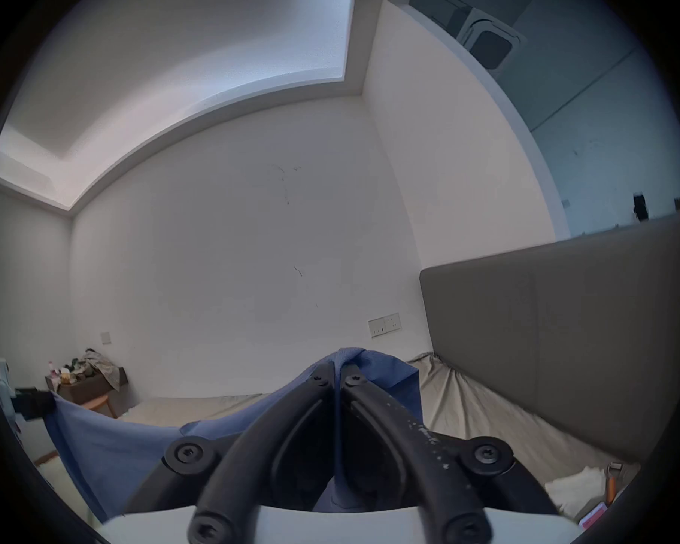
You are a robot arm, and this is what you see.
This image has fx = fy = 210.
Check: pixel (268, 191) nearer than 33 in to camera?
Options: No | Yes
No
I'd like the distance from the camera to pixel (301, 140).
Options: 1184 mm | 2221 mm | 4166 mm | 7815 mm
1184 mm
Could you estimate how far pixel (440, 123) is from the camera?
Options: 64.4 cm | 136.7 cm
64.4 cm
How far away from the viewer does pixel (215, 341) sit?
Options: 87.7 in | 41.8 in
41.8 in
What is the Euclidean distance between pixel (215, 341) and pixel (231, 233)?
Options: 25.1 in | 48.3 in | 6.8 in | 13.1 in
25.1 in
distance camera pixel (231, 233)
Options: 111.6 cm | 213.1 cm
111.6 cm
